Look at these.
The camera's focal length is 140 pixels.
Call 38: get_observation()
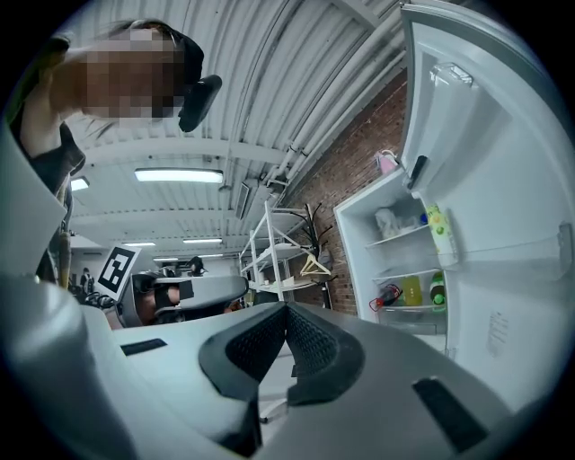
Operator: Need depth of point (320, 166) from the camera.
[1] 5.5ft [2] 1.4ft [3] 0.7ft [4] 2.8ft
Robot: [1] 5.5ft
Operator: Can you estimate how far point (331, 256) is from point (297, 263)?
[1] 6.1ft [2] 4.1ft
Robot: [2] 4.1ft
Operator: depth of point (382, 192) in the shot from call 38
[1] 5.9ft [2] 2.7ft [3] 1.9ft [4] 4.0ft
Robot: [3] 1.9ft
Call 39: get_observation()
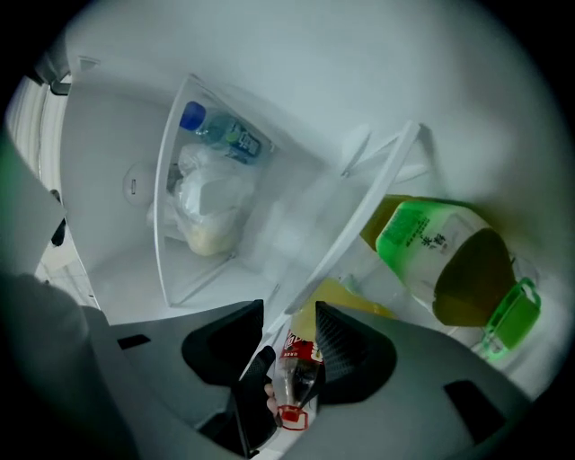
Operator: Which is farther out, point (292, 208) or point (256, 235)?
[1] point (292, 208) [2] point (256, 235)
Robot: [2] point (256, 235)
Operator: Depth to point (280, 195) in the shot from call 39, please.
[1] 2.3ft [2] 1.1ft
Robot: [2] 1.1ft
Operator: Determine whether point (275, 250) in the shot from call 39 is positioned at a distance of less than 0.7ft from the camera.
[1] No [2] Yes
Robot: [1] No
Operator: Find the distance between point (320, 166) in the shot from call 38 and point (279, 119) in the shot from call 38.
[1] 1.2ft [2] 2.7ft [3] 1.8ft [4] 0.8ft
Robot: [2] 2.7ft
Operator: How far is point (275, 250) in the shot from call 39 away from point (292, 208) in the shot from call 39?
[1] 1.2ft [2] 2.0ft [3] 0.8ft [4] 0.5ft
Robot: [4] 0.5ft
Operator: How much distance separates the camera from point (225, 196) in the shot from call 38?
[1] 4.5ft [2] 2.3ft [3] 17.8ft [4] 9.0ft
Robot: [4] 9.0ft
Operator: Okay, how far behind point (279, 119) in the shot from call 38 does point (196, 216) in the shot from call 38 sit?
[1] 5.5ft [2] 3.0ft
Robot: [1] 5.5ft
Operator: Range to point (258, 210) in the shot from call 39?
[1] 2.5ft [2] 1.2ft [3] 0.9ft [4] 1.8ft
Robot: [2] 1.2ft
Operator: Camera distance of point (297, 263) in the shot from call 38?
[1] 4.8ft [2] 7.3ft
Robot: [2] 7.3ft
